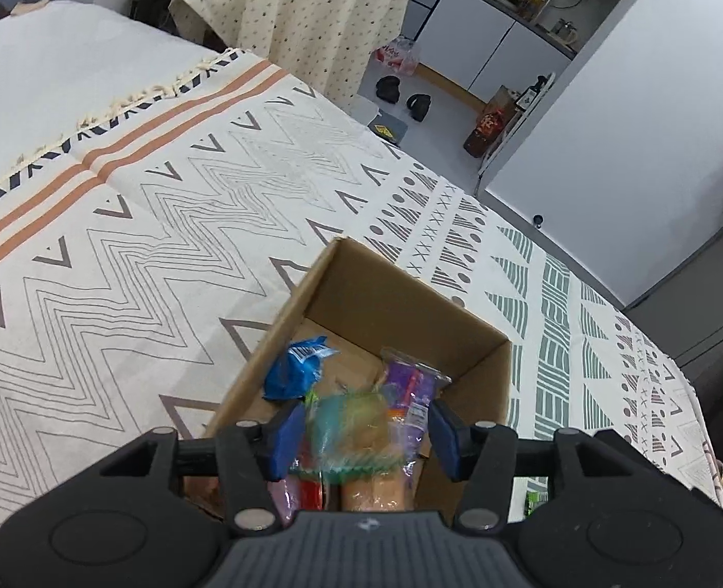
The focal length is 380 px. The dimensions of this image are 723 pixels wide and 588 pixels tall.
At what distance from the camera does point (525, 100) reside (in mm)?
1448

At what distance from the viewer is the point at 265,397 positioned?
0.265 m

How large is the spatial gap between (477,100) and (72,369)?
264.3cm

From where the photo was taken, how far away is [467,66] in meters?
2.154

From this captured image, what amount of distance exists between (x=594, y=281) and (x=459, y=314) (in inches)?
62.11

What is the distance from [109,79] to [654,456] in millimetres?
1017

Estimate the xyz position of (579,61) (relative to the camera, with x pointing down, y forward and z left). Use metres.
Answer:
(-0.876, 1.053, -0.797)

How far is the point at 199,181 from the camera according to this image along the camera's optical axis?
15.23 inches

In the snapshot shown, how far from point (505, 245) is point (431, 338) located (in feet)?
1.070

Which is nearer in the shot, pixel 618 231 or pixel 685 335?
pixel 685 335

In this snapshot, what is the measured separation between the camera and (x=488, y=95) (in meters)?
2.223

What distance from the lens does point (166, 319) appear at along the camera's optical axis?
274 mm

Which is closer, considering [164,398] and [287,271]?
[164,398]

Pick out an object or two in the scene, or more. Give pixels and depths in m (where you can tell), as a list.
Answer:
- blue wrapper [294,371]: 0.256 m
- blurred green packet [356,425]
- box [474,333]: 0.277 m

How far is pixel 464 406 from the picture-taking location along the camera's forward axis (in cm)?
27.8

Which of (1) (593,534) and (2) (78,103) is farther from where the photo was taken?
(2) (78,103)

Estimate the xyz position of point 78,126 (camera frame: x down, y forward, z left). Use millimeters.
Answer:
(-217, 350, 356)

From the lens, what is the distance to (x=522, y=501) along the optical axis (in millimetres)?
301
